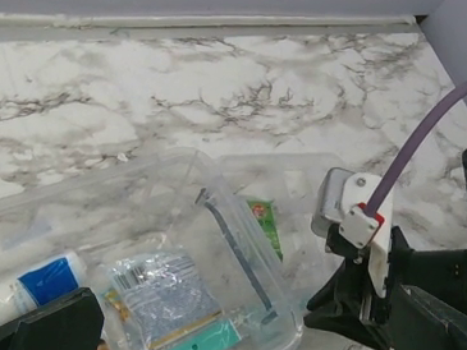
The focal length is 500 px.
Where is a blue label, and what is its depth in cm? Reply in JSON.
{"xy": [51, 280], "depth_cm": 37.3}
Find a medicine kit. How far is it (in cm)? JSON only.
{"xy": [177, 253], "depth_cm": 40.9}
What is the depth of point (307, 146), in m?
0.58
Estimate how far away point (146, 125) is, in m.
0.50
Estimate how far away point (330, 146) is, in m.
0.59
